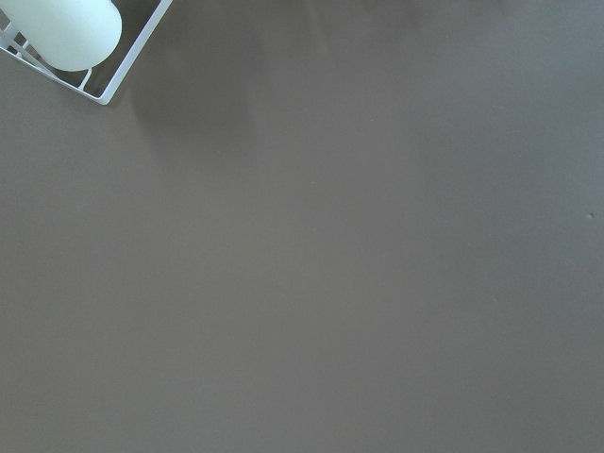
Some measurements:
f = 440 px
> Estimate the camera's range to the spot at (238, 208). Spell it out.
forty-three centimetres
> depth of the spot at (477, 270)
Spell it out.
forty-one centimetres
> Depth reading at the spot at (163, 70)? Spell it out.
forty-five centimetres
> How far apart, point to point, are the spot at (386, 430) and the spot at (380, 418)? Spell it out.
one centimetre
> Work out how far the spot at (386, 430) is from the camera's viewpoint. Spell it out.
thirty-nine centimetres
